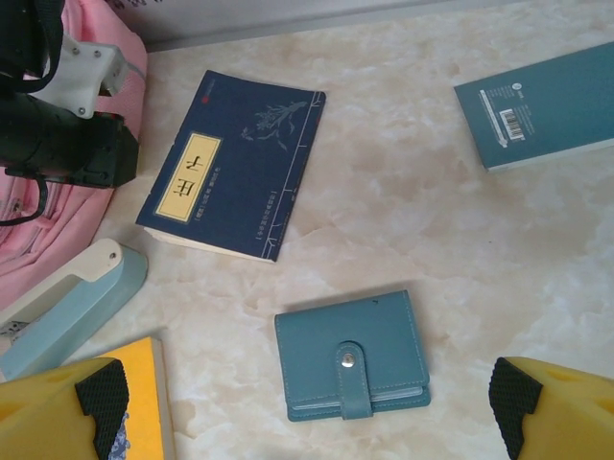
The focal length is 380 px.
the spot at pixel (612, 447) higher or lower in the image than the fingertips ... lower
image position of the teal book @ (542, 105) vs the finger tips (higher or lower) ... higher
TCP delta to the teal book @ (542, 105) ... right 19.8 centimetres; up 3.3 centimetres; forward 26.0 centimetres
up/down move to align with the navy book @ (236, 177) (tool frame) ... down 3.5 centimetres
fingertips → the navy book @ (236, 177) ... 28.7 centimetres
